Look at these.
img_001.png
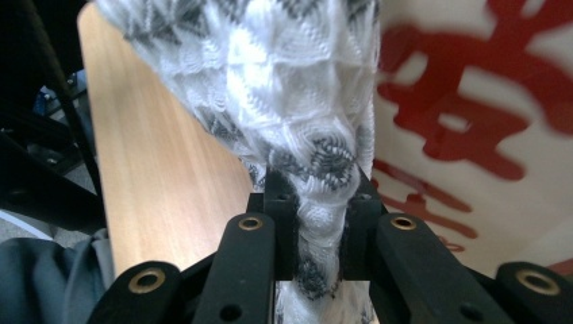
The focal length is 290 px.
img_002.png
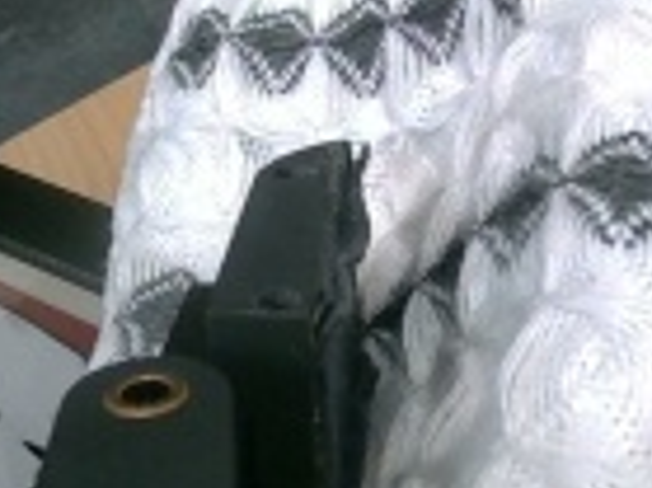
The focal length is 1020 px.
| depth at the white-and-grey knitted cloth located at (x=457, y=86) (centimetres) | 9.8 |
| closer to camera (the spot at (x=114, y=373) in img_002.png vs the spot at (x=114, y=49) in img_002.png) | spot at (x=114, y=373) in img_002.png |
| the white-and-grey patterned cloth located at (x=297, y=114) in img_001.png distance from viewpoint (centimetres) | 7.0 |
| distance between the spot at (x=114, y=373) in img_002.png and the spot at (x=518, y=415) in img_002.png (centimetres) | 2.9 |
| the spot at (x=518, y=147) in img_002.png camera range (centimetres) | 8.5 |
